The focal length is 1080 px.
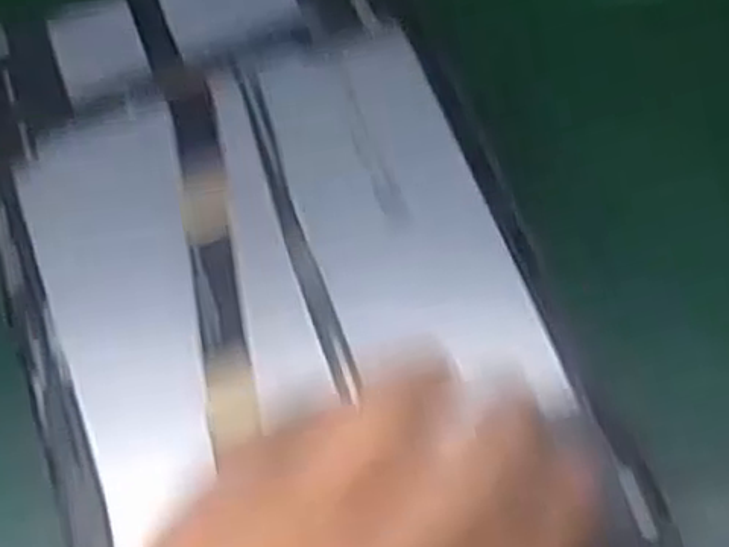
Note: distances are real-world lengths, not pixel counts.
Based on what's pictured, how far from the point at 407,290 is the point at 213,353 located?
0.06 meters

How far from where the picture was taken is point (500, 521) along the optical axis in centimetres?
24.7

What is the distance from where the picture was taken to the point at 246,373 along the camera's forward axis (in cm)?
31.3

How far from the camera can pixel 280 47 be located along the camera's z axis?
13.71 inches

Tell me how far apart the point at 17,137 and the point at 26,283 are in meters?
0.05

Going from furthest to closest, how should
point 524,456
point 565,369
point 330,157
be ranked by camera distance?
point 330,157
point 565,369
point 524,456

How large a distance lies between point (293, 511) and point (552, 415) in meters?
0.09

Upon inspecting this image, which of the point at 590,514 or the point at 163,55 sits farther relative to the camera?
the point at 163,55

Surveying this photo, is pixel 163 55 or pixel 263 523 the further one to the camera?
pixel 163 55

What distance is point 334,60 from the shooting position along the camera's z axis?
345mm

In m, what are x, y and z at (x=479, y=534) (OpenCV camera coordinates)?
(0.026, 0.058, 0.242)

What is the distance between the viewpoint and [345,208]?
1.077ft

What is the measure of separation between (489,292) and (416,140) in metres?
0.05

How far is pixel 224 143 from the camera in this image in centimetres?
33.9

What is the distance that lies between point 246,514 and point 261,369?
3.00 inches

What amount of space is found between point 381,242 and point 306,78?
61 millimetres

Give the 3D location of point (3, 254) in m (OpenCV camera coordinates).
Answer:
(-0.110, -0.006, 0.333)

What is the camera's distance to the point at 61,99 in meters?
0.35

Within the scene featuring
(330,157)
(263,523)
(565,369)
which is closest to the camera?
(263,523)

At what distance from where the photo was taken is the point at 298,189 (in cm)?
33.2

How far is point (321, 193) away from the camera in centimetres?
33.0

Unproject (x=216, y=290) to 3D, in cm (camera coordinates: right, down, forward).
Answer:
(-4.4, 0.5, 32.3)

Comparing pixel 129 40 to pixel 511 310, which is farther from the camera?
pixel 129 40
